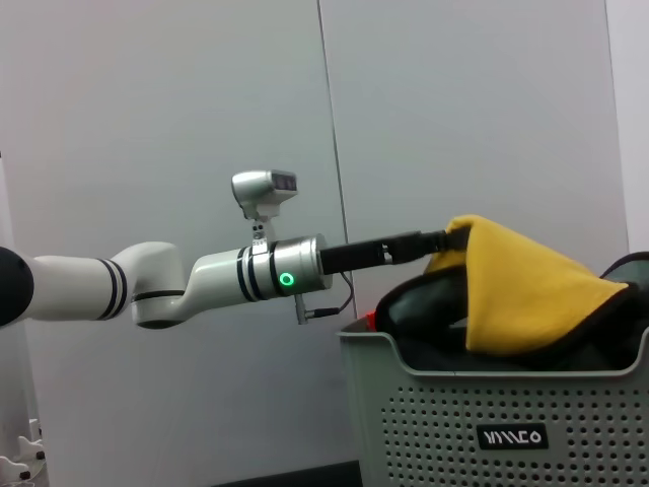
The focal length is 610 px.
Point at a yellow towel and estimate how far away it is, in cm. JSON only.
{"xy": [532, 294], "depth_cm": 55.1}
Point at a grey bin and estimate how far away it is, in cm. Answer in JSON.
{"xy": [416, 420], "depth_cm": 57.6}
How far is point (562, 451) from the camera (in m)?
0.517
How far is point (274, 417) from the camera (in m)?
0.794
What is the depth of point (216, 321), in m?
0.788
